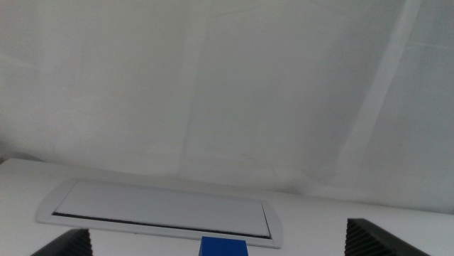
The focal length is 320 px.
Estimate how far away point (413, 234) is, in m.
0.547
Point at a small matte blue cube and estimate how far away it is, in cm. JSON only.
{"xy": [216, 244], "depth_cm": 33.8}
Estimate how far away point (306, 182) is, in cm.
60.6
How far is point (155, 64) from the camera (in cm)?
50.0
